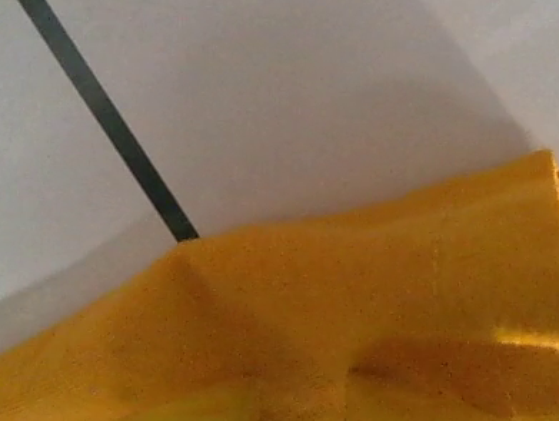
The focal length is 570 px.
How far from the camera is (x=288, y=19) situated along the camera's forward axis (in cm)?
8.2

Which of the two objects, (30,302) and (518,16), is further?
(30,302)

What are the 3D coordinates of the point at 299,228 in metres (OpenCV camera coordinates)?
(0.003, 0.003, 0.085)

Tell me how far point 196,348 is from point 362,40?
5.3 cm

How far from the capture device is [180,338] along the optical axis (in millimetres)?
89

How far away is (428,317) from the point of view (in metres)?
0.079

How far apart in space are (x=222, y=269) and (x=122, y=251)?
21 mm

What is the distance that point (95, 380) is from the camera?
3.61 inches

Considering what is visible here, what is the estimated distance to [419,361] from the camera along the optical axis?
8.2 centimetres

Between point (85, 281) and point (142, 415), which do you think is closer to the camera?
point (142, 415)

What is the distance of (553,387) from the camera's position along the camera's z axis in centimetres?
8.0

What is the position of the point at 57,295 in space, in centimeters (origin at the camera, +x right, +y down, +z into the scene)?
(-3.9, 1.5, 10.0)

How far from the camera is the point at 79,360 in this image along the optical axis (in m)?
0.092

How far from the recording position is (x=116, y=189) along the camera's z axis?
9.3 centimetres

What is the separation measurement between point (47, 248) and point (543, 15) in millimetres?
86

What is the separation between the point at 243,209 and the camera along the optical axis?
9.1 centimetres

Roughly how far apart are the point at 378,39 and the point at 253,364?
52mm

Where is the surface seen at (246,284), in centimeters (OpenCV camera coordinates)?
(-0.5, 1.1, 8.4)
